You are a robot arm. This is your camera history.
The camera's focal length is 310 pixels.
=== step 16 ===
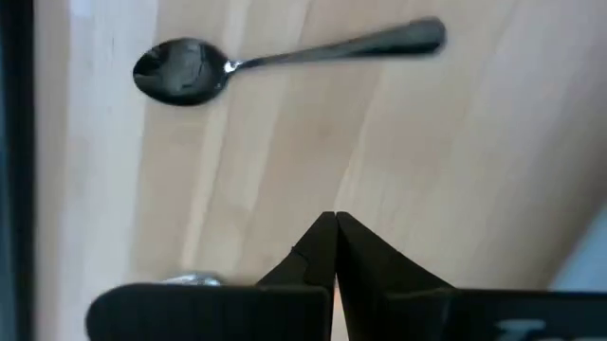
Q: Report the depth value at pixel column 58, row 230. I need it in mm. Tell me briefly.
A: About 248 millimetres.
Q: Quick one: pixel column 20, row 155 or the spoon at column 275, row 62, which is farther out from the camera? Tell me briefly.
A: Pixel column 20, row 155 is further away.
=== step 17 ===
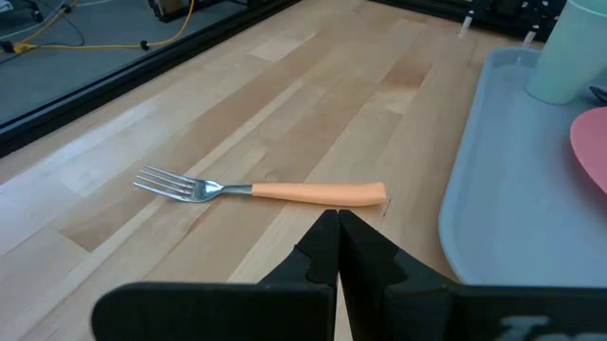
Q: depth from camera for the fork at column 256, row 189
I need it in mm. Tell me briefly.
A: Estimated at 247 millimetres.
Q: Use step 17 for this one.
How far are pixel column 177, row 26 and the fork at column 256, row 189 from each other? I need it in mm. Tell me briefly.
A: About 2537 millimetres apart.
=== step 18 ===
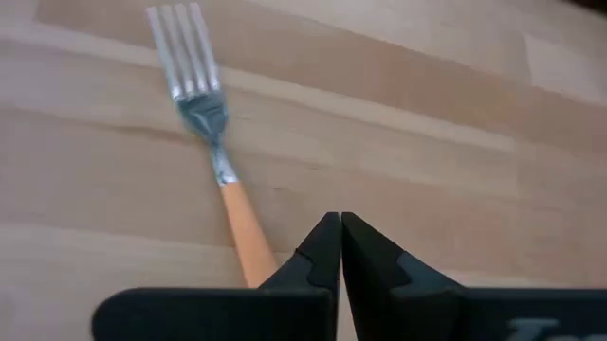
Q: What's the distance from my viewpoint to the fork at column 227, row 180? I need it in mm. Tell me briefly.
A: 142 millimetres.
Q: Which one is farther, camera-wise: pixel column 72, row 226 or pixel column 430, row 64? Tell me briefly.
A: Looks like pixel column 430, row 64.
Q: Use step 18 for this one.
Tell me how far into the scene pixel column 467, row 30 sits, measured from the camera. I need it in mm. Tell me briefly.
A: Estimated at 210 millimetres.
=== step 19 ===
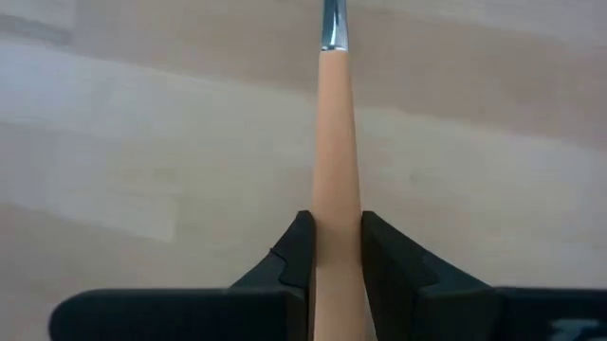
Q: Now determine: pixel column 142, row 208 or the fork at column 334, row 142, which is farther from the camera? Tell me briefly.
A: Pixel column 142, row 208 is more distant.
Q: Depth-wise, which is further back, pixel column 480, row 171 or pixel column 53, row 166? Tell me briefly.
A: Pixel column 53, row 166 is further away.
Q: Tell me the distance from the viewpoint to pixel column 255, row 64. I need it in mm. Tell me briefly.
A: Maybe 152 millimetres.
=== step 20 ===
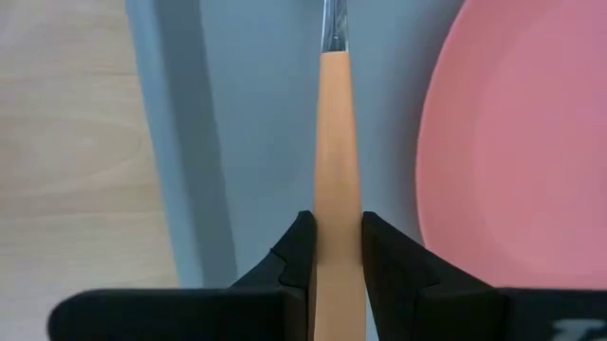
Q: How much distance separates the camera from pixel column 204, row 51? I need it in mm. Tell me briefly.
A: It's about 123 millimetres away.
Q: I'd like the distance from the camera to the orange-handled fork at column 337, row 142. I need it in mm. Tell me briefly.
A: 101 millimetres from the camera.
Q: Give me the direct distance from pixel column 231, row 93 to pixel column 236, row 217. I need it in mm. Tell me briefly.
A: About 58 millimetres.
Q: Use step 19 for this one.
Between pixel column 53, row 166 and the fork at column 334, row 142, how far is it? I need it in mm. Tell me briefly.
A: Around 161 millimetres.
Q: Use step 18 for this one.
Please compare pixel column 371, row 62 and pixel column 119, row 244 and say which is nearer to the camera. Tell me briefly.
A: Pixel column 119, row 244, it seems.
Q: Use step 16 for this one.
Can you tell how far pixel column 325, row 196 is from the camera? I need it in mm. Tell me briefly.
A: Close to 179 millimetres.
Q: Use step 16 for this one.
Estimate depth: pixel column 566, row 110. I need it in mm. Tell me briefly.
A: 136 millimetres or so.
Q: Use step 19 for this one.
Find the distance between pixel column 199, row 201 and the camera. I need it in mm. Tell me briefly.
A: Around 160 millimetres.
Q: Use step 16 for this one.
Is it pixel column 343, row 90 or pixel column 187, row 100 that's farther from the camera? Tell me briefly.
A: That would be pixel column 187, row 100.
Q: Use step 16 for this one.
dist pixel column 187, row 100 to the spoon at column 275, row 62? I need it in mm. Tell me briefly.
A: ~61 millimetres
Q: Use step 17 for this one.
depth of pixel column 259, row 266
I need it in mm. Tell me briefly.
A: Roughly 208 millimetres from the viewpoint.
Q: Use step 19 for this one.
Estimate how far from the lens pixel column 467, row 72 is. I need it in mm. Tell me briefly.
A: Looks like 142 millimetres.
